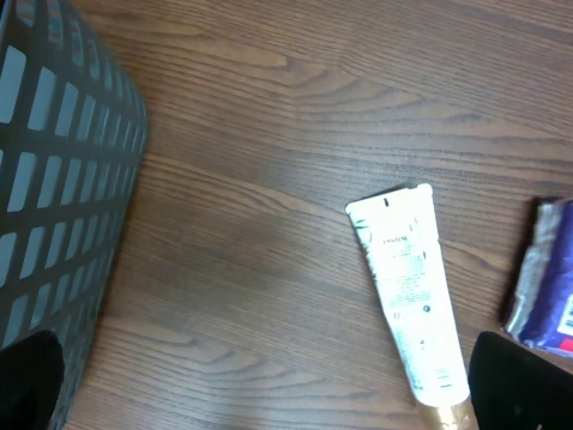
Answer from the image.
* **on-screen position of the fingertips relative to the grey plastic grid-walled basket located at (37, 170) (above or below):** Below
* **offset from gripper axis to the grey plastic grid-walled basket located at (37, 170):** Left by 3.9 inches and up by 0.5 inches
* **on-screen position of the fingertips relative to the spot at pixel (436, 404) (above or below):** Above
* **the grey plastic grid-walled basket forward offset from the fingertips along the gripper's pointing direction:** 3.8 inches
